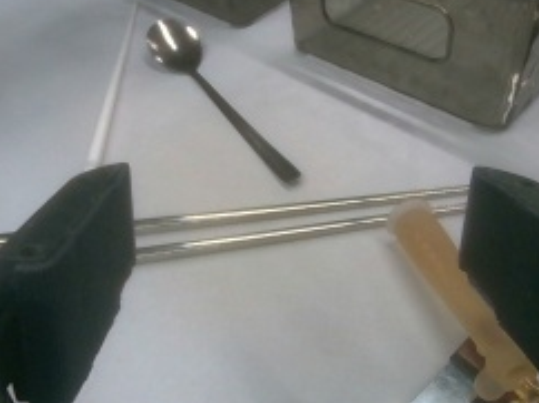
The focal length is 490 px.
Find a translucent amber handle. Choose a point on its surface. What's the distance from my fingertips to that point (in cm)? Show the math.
Where the fingertips would meet: at (291, 188), depth ~ 11.2 cm
Translucent amber handle: at (426, 243), depth ~ 19.3 cm
Ahead = object depth - fingertip depth = 19.3 - 11.2 = 8.1 cm
Right of the fingertips ~ 6.0 cm
Down from the fingertips ~ 2.7 cm
Straight-line distance = sqrt(ahead**2 + right**2 + down**2) = sqrt(8.1**2 + 6.0**2 + 2.7**2) = 10.4 cm
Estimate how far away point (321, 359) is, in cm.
18.2
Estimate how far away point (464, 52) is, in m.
0.23
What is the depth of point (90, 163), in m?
0.28
